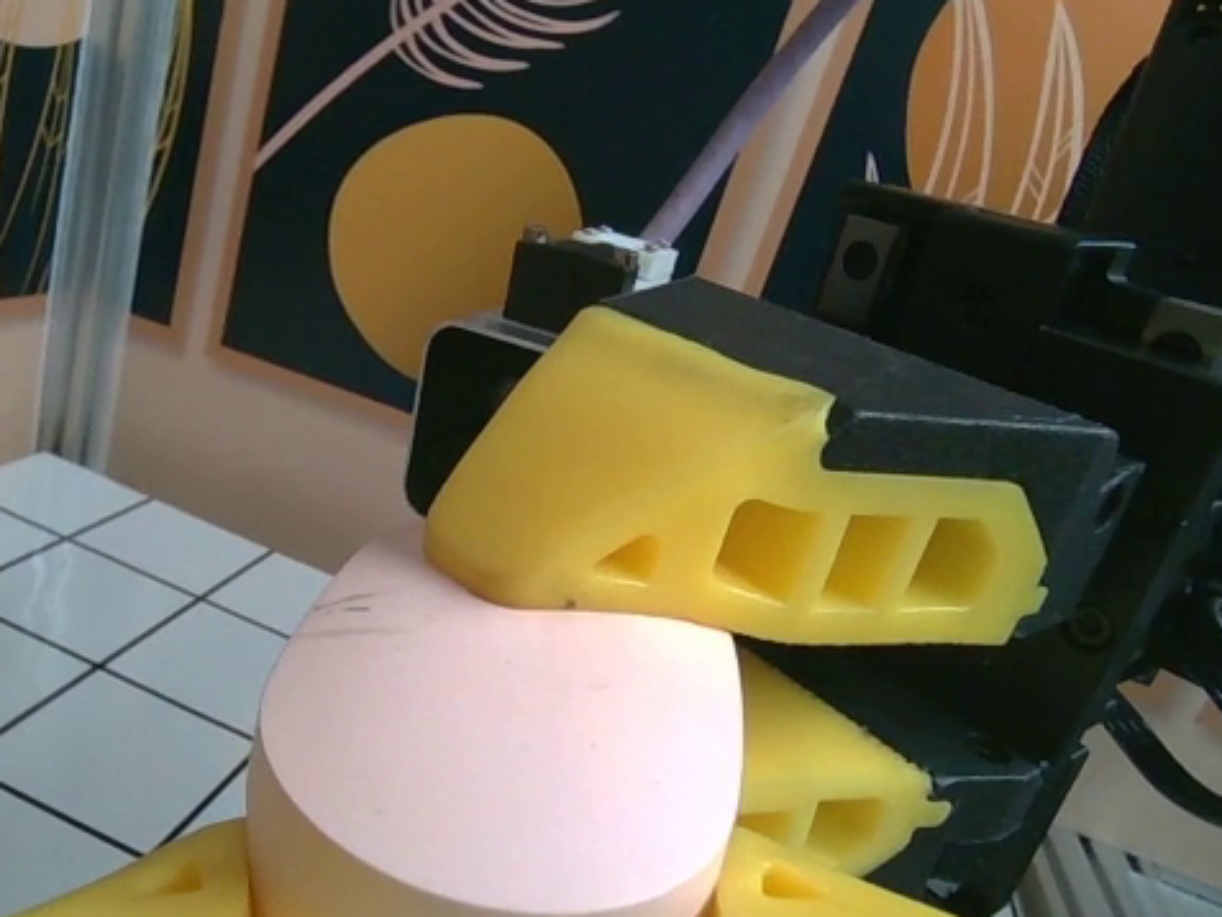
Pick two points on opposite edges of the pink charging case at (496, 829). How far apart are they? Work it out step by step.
Actual span ≈ 3.6 cm
Opposite edges: (254, 749), (708, 900)
Apparent span = √((708 - 254)² + (900 - 749)²) = 478 px
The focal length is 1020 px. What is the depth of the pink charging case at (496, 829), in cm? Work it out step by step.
Depth = focal length · actual span / apparent span = 1020 · 3.6 / 478 = 7.7 cm
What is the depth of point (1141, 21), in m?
0.534
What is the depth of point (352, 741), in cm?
7.8
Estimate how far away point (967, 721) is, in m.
0.138
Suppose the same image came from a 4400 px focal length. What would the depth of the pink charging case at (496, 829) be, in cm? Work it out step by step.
Depth = focal length · actual span / apparent span = 4400 · 3.6 / 478 = 33.1 cm
